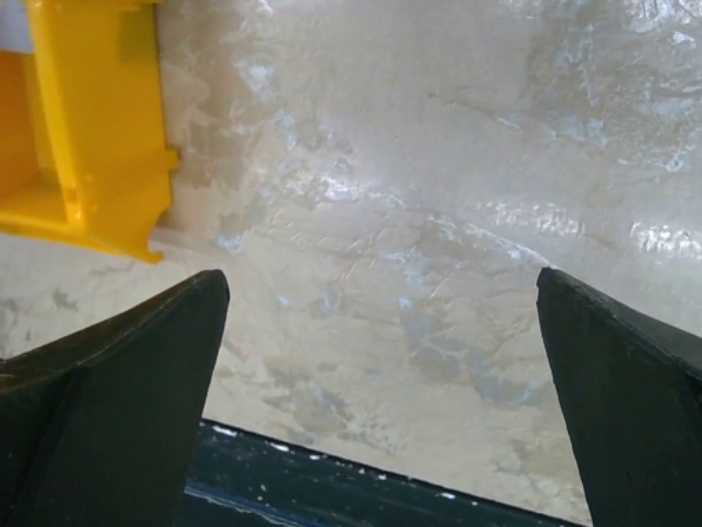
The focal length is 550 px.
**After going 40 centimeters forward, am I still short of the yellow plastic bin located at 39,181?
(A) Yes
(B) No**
B

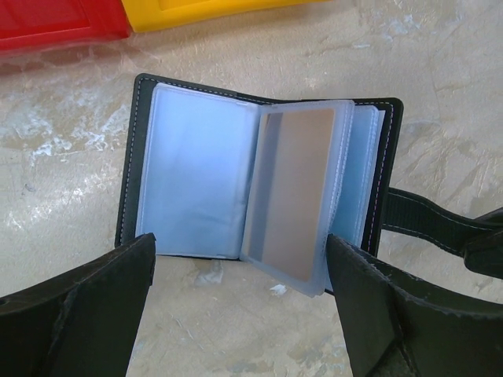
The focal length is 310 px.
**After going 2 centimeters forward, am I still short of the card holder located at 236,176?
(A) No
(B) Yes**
B

